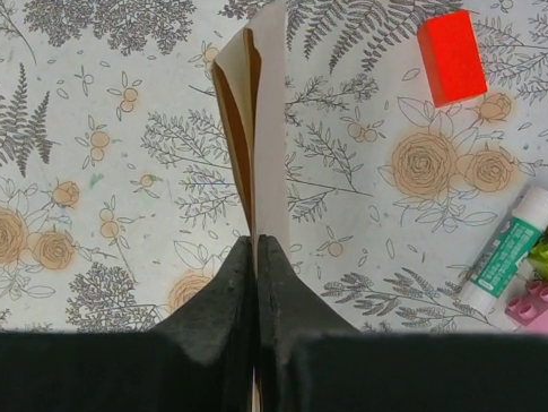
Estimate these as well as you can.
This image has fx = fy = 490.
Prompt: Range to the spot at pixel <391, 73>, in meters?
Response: Roughly 0.310 m from the viewpoint.

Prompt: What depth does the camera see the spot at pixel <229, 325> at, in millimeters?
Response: That's 82 mm.

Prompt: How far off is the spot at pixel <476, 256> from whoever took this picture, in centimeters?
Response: It's roughly 31.3 cm from the lens.

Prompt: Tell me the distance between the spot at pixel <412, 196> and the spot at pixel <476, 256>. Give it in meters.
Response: Roughly 0.055 m.

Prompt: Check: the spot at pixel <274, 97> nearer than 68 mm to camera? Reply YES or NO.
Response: NO

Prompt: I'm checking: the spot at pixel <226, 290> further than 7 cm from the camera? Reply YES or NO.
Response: YES

